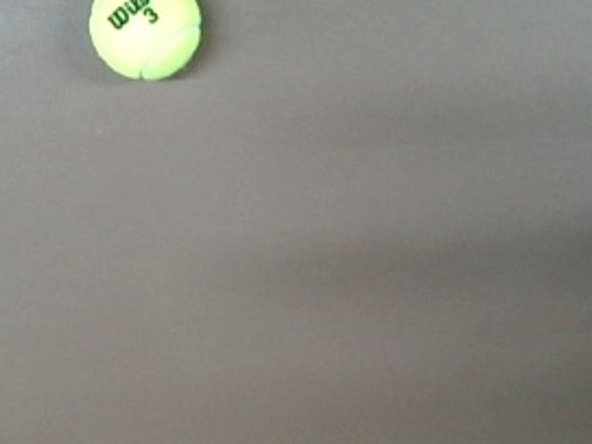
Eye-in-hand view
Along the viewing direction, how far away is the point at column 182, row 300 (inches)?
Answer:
Approximately 23.8 inches
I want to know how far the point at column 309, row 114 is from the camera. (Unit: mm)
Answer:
Approximately 585 millimeters
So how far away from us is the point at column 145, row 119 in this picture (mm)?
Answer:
Approximately 575 millimeters
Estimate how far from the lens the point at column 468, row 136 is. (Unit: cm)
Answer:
Approximately 59.9 centimeters
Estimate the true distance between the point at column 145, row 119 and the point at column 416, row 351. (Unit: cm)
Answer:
Approximately 25.7 centimeters
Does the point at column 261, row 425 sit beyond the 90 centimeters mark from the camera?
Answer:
Nope
